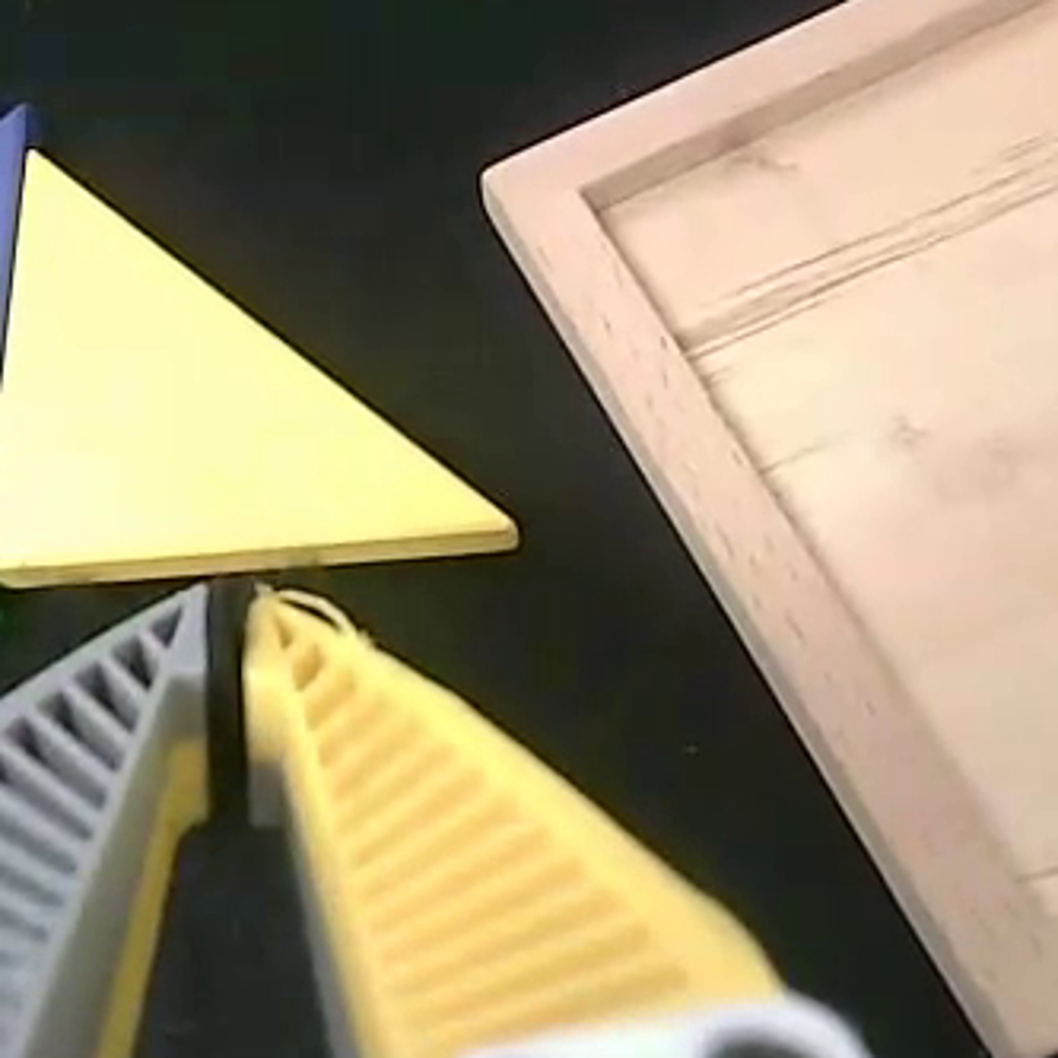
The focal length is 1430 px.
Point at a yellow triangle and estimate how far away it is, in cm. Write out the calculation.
Pixel: (176, 424)
Endpoints: (91, 580), (278, 339)
Apparent size = √((278 − 91)² + (580 − 339)²) = 305 px
Actual size ≈ 3.8 cm
Depth = focal length × actual size ÷ apparent size = 1430 × 3.8 ÷ 305 = 17.8 cm
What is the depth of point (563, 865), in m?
0.094
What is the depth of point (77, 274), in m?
0.195
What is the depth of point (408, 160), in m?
0.202
